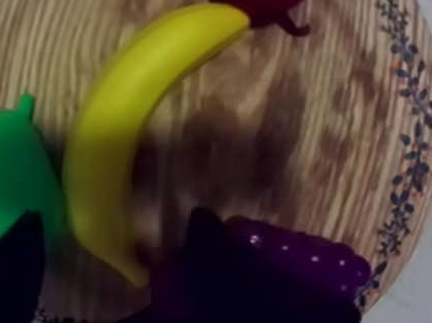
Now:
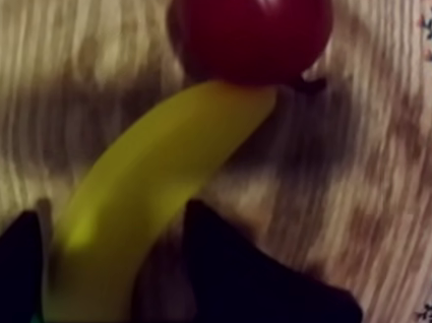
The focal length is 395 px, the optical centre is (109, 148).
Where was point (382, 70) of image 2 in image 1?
[346, 32]
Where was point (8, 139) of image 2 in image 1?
[74, 43]
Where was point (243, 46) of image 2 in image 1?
out of view
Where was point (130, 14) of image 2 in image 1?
out of view
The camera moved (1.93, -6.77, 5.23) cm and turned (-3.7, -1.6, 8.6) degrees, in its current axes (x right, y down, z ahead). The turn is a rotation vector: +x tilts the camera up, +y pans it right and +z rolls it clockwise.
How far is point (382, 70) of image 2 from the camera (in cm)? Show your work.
In image 1: (346, 32)
Lens distortion: too large to triangulate
Depth ≈ 12.8 cm
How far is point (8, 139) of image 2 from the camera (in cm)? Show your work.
In image 1: (74, 43)
Lens distortion: small
With the camera's turn undone = (74, 43) rotated by (3.7, 1.6, -8.6) degrees = (67, 21)
Shift in y = 21 − 139 = -118 px
Pixels from centre = 21 − 148 = -127 px
Depth = (focal length × move down − pixels from centre × move ahead) ÷ shift = (395 × (-6.77) − (-127) × 5.23) ÷ (-118) = (-2674.15 − (-664.21)) ÷ (-118) = -2009.94 ÷ (-118) = 17.0 cm
